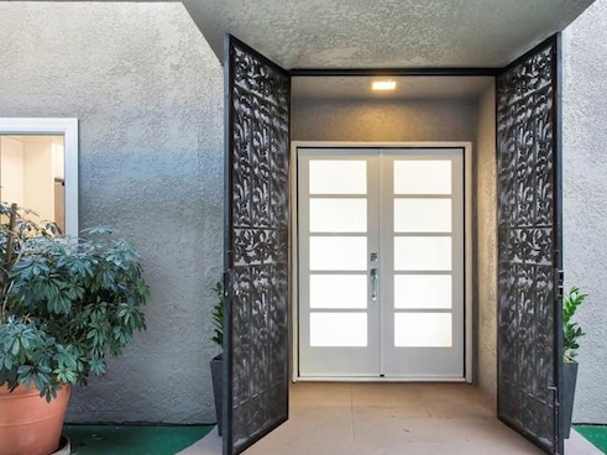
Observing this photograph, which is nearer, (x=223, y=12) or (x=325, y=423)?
(x=223, y=12)

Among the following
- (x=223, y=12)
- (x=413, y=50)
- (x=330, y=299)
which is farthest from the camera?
(x=330, y=299)

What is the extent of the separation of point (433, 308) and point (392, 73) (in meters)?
2.31

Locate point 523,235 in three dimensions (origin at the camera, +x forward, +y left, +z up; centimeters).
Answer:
(360, -155, -6)

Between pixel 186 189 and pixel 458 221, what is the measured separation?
267 cm

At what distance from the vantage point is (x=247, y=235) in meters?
3.38

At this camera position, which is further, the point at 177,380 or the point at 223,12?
the point at 177,380

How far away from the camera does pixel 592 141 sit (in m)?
4.01

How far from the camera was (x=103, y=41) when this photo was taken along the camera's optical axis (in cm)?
399

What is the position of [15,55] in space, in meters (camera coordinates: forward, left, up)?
(3.96, 2.36, 1.41)

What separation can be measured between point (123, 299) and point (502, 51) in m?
3.22

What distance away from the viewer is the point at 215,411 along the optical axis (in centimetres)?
388

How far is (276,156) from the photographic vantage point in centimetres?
375

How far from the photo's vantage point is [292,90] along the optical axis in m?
4.57

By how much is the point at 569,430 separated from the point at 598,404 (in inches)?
25.8

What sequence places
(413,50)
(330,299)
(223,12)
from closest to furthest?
(223,12) < (413,50) < (330,299)

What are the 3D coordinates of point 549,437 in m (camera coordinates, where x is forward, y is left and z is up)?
(3.24, -1.57, -1.35)

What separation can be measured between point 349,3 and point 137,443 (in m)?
3.32

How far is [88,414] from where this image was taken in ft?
13.0

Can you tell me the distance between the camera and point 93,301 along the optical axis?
11.1ft

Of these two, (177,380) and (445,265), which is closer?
(177,380)

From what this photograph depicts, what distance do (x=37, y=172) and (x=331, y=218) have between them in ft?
8.81

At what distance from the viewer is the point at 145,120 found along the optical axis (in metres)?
4.01
